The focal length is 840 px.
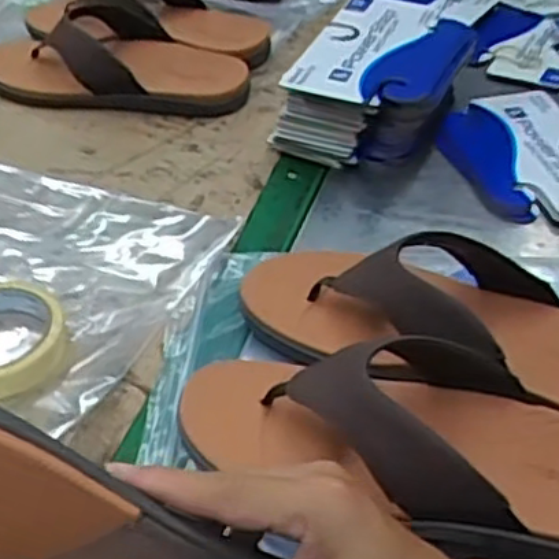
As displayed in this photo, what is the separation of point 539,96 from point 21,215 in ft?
1.588

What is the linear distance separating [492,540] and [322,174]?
1.233ft

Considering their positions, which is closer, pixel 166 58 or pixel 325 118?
pixel 325 118

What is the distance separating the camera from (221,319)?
0.590m

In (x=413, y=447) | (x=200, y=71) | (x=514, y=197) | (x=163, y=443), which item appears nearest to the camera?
(x=413, y=447)

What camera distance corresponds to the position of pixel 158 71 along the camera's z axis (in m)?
0.809

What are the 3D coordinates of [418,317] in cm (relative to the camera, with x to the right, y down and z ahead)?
(8.4, 2.3, 50.9)

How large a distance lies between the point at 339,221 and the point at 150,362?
0.203 meters

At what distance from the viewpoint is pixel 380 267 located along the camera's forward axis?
0.533m

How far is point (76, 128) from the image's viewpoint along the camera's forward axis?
809 millimetres

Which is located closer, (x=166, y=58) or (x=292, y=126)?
(x=292, y=126)

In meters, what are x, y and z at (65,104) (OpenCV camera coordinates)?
(-0.213, -0.173, 0.833)

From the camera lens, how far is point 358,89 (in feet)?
2.247

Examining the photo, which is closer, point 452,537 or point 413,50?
point 452,537

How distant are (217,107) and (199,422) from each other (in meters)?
0.411

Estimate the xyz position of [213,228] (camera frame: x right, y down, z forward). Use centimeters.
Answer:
(-5.4, -4.1, 67.7)

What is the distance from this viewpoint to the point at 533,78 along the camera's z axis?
848 mm

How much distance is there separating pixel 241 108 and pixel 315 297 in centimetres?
31.1

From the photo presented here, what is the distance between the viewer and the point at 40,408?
1.735ft

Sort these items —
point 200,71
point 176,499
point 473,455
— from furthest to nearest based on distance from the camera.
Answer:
point 200,71
point 473,455
point 176,499

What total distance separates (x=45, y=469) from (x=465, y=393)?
288 mm

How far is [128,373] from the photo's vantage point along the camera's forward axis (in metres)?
0.552

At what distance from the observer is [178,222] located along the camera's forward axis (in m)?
0.683
